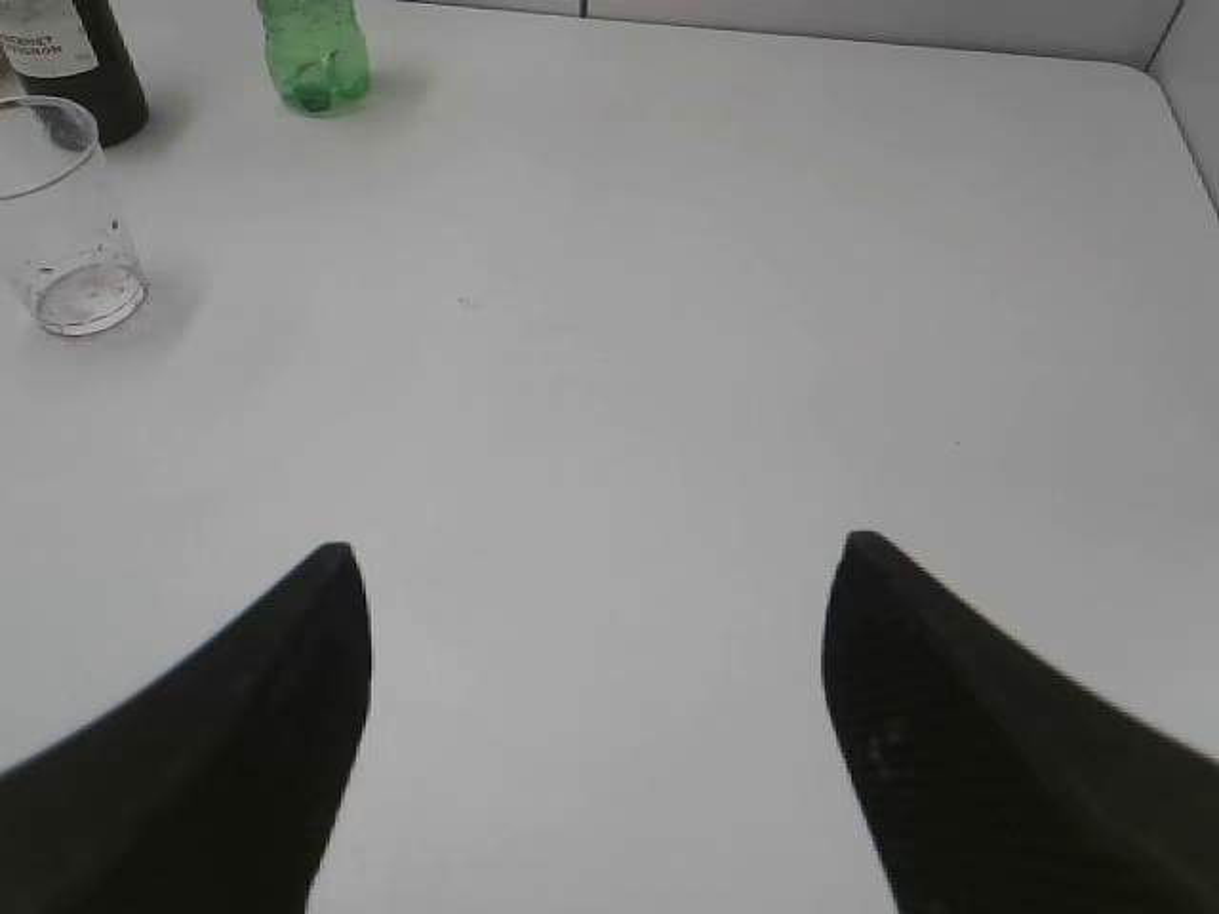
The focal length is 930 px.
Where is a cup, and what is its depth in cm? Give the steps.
Position in the image: (61, 238)
Edge pixels: (15, 95), (91, 334)
Apparent size = √((91 - 15)² + (334 - 95)²) = 251 px
True size ≈ 10.9 cm
Depth = focal length × true size / apparent size = 930 × 10.9 / 251 = 40.4 cm
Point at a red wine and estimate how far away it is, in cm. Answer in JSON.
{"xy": [79, 58], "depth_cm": 49.7}
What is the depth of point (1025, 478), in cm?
40.5
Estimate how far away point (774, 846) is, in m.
0.306
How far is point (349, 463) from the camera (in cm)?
40.1
